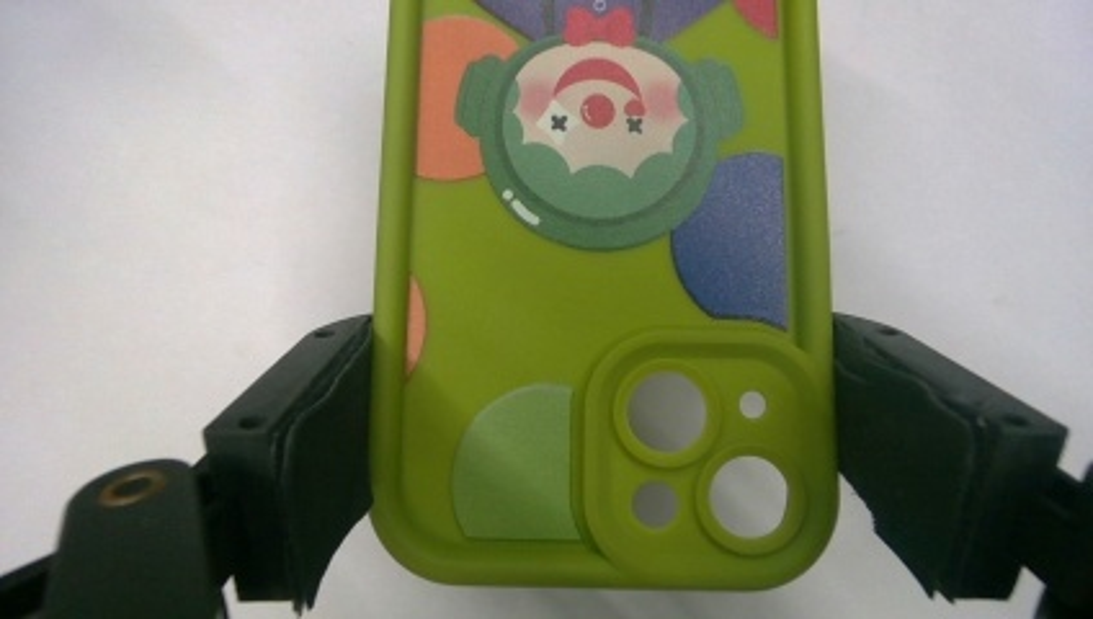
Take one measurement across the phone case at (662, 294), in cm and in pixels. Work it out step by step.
Physical size ≈ 7.1 cm
Edges: (377, 294), (828, 294)
Size in the image = 828 - 377 = 451 px
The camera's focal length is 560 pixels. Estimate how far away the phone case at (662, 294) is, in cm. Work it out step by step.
Depth = focal length · physical size / size in the image = 560 · 7.1 / 451 = 8.8 cm
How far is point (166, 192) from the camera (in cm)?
17.5
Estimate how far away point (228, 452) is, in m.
0.060
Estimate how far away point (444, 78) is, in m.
0.094
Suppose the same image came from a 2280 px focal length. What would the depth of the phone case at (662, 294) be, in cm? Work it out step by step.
Depth = focal length · physical size / size in the image = 2280 · 7.1 / 451 = 35.9 cm
